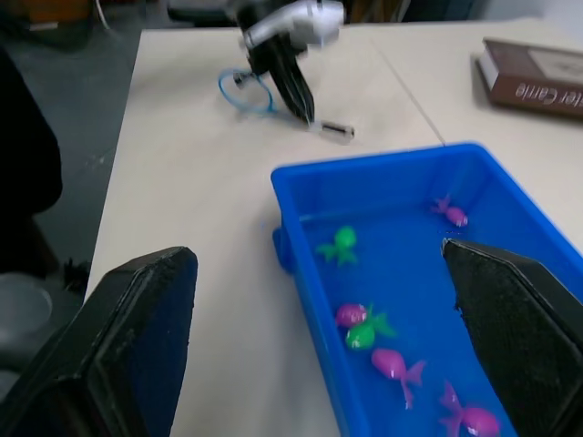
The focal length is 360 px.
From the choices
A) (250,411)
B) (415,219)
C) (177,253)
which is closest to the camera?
(177,253)

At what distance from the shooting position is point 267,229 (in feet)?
1.036

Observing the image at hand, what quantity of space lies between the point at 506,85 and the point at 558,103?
0.072m

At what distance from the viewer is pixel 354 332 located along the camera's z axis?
0.240 metres

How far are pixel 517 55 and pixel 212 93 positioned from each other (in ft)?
1.477

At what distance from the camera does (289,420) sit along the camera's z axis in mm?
220

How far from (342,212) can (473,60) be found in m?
0.446

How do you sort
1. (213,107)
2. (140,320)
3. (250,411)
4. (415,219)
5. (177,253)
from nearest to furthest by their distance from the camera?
(140,320)
(177,253)
(250,411)
(415,219)
(213,107)

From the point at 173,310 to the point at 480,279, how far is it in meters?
0.068

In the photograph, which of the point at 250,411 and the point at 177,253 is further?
the point at 250,411

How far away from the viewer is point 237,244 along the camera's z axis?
307mm

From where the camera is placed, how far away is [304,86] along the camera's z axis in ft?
1.333

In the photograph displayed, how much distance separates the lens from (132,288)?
6.8 cm

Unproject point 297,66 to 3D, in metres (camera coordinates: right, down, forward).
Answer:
(0.006, -0.166, 0.393)

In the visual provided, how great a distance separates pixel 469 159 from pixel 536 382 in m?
0.283

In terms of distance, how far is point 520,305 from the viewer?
67 millimetres

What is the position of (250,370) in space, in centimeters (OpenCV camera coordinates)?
(-2.8, 10.4, 23.8)

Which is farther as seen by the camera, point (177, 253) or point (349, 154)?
point (349, 154)

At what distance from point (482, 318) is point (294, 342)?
186mm

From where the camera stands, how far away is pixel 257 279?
0.927 ft

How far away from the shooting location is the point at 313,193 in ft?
0.971

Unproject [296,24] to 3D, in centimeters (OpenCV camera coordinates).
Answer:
(0.5, -18.1, 33.4)

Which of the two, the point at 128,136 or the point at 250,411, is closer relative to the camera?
the point at 250,411
